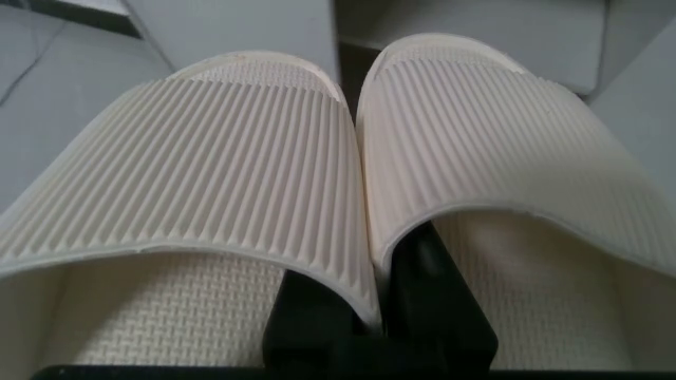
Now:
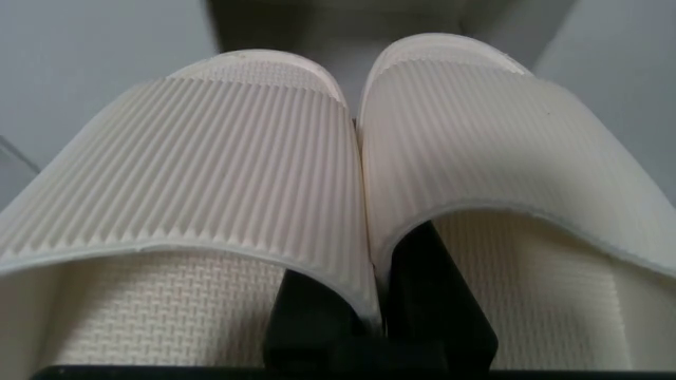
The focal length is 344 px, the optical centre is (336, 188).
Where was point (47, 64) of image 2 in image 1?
out of view
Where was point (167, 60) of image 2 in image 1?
out of view
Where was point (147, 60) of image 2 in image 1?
out of view
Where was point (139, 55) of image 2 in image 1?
out of view
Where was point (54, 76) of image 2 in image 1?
out of view
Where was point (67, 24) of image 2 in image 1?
out of view
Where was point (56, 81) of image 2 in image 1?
out of view
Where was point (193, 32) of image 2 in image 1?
out of view
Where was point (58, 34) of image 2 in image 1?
out of view
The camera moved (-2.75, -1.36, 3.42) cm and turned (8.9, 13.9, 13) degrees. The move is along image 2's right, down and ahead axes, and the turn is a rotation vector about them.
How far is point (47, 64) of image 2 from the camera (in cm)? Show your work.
Match in image 1: out of view, so can't triangulate
Estimated depth ≈ 28.4 cm
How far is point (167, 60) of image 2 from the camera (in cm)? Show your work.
Match in image 1: out of view, so can't triangulate
Estimated depth ≈ 27.6 cm
